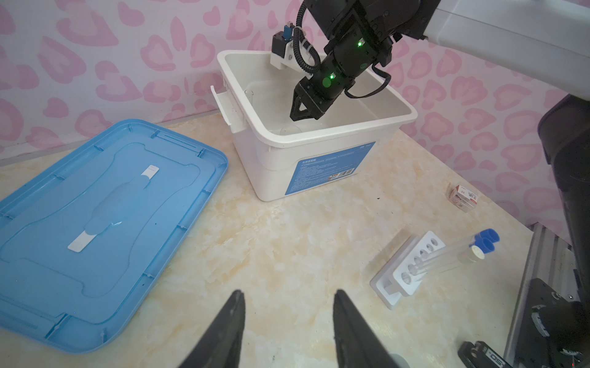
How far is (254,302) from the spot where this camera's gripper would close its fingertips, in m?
0.240

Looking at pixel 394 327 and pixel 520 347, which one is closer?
pixel 394 327

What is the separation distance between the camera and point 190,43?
0.429 m

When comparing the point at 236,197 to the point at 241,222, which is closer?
the point at 241,222

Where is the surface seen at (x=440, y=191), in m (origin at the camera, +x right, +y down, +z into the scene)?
(0.409, 0.020, 0.546)

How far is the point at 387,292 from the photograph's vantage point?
1.109 ft

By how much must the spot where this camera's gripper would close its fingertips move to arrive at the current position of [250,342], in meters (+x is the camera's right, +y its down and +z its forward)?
(-0.047, 0.146, 0.178)

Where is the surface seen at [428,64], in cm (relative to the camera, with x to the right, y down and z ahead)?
(43.1, -33.8, 62.5)

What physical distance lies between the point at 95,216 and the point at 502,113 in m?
0.923

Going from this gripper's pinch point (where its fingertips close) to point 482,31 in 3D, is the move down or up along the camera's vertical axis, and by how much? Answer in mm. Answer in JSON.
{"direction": "up", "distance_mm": 198}

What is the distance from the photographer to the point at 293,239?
37.3cm

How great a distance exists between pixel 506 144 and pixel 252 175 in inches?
27.10

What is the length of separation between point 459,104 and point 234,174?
26.42 inches

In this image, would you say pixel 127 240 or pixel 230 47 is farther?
pixel 230 47

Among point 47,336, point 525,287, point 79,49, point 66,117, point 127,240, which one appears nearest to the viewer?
point 47,336

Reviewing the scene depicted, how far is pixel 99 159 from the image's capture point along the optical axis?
0.376 m

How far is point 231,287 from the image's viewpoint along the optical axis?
30.6 cm

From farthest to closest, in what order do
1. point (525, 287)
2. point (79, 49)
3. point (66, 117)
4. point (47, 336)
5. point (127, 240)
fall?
point (525, 287) > point (66, 117) > point (79, 49) > point (127, 240) > point (47, 336)

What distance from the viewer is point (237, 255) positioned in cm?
33.5

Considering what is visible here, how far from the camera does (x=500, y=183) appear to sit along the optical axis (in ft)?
1.952

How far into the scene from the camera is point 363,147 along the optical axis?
396 millimetres

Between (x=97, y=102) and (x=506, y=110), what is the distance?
949 mm

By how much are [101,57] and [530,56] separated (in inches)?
23.32

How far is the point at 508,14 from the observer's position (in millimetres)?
198

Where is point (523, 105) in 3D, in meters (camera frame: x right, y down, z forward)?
(0.591, -0.182, 0.513)

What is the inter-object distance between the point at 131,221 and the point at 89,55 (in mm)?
275

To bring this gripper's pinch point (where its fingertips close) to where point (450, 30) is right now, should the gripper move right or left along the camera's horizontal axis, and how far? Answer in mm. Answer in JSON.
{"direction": "right", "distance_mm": 179}
